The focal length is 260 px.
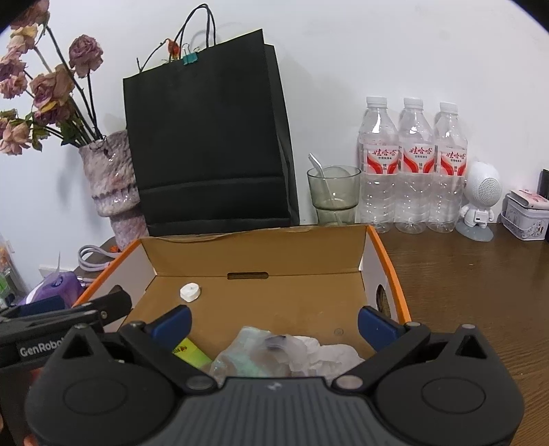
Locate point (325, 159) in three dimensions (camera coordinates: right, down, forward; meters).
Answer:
(0.086, -0.149, 0.412)

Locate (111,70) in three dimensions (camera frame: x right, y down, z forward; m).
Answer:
(-0.353, -0.381, 0.361)

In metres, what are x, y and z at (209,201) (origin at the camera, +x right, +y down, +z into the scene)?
(-0.098, -0.068, 0.368)

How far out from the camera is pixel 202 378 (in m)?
0.06

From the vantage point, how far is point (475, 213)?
347mm

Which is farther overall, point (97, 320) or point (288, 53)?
point (288, 53)

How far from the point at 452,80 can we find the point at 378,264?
1.184ft

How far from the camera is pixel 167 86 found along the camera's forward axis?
0.966ft

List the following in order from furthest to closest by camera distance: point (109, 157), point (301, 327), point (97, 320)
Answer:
point (109, 157), point (301, 327), point (97, 320)

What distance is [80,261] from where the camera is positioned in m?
0.42

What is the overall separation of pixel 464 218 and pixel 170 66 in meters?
0.55

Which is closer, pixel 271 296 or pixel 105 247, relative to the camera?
pixel 271 296

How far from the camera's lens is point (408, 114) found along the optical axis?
31.7 centimetres

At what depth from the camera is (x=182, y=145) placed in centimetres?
33.3

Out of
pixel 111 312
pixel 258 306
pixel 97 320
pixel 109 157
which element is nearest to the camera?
pixel 97 320

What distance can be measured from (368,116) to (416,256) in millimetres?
226

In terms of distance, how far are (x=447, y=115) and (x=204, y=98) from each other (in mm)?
370

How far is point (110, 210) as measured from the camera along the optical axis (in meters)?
0.39

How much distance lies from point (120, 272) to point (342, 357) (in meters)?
0.29

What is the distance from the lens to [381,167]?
34.6 centimetres

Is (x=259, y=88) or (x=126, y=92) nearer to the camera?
(x=259, y=88)

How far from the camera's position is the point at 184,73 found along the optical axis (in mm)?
284

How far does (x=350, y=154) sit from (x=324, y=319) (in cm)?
28.1
